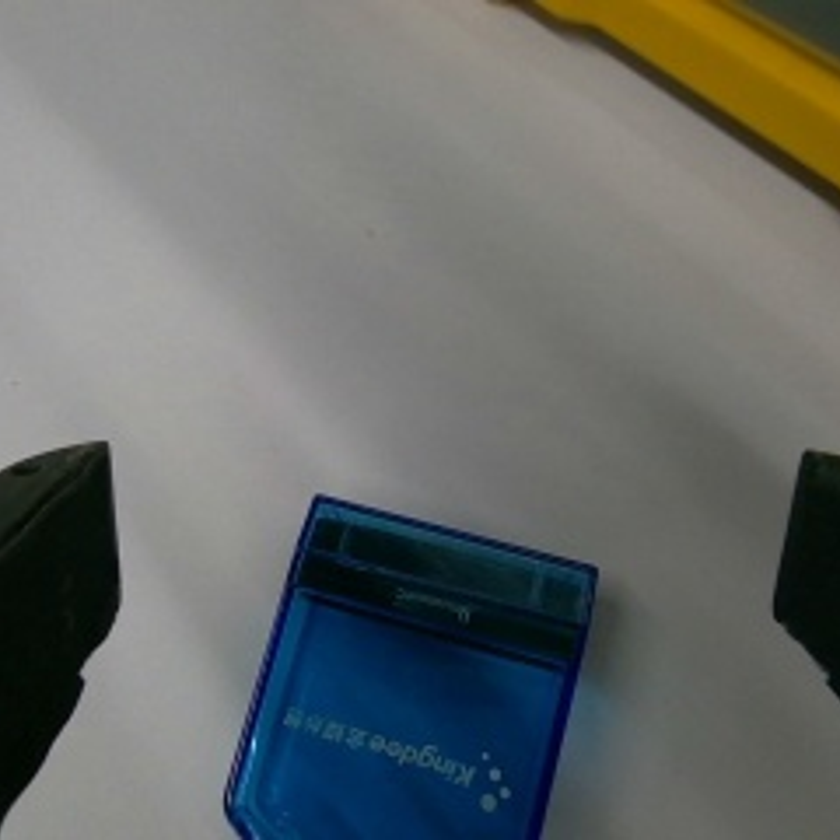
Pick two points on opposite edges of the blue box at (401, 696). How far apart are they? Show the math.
Physical span ≈ 4.8 cm
Edge pixels: (265, 663), (560, 736)
Span in the image = √((560 - 265)² + (736 - 663)²) = 304 px
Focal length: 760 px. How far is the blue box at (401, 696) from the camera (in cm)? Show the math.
Distance from the camera = focal length × physical span / span in the image = 760 × 4.8 / 304 = 12.0 cm
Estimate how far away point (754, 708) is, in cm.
13.2
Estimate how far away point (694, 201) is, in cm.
17.8
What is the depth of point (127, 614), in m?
0.151
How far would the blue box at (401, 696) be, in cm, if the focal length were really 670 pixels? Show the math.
Distance from the camera = focal length × physical span / span in the image = 670 × 4.8 / 304 = 10.6 cm
